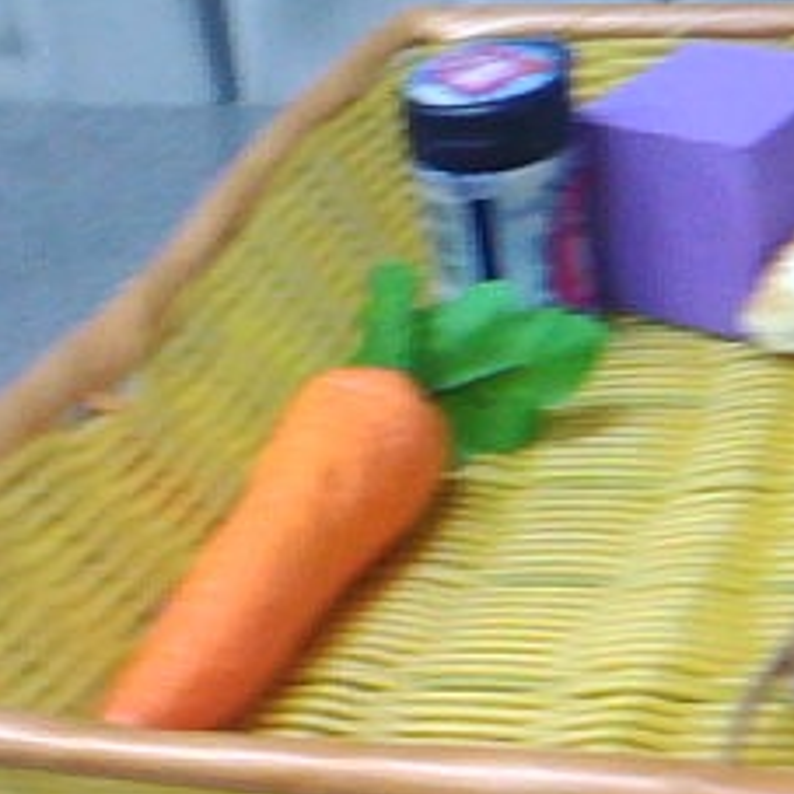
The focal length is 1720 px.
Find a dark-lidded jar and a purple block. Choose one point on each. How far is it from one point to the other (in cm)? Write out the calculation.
Dark-lidded jar: at (487, 103), depth ≈ 44.5 cm
Purple block: at (729, 145), depth ≈ 45.9 cm
Difference across the image ≈ 6.4 cm
Depth difference = 45.9 − 44.5 = 1.4 cm
Distance = √(difference across the image² + depth difference²) = √(6.4² + 1.4²) = 6.6 cm
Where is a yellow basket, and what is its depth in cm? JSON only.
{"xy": [487, 767], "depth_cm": 24.2}
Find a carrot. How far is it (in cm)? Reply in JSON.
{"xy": [348, 477], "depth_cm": 39.0}
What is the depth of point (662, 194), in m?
0.481
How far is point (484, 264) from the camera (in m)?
0.468
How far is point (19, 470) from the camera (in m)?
0.361
